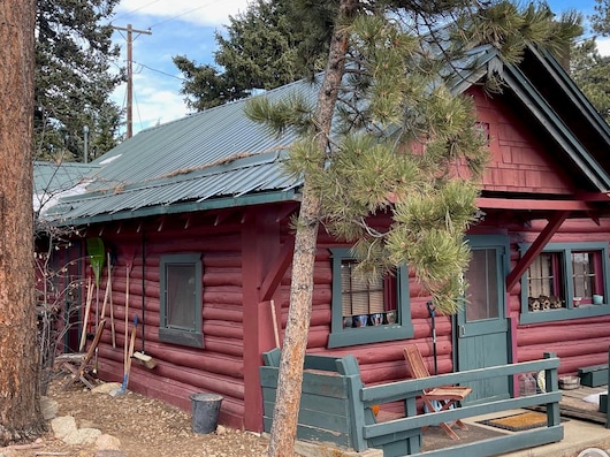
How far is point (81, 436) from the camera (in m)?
6.578
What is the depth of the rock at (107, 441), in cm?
657.4
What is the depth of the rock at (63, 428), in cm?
675.0
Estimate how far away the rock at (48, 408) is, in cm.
734.0
